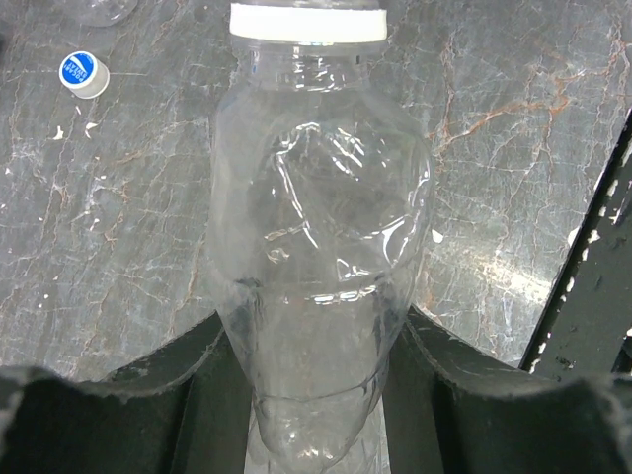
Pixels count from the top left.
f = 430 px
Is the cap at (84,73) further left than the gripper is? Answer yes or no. yes
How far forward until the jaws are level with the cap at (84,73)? 20 centimetres ahead.
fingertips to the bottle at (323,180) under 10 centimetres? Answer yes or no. yes
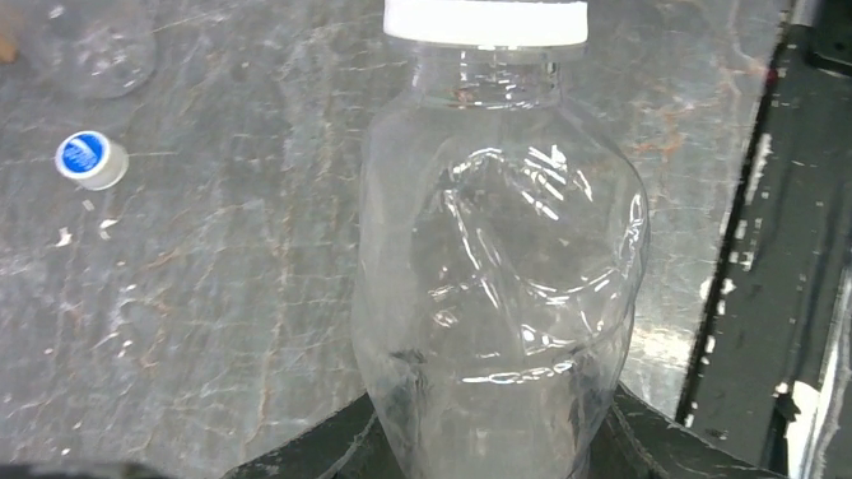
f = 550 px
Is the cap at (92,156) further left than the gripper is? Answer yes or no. yes
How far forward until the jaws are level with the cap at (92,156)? 17 centimetres ahead.
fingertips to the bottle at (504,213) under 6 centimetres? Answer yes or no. no
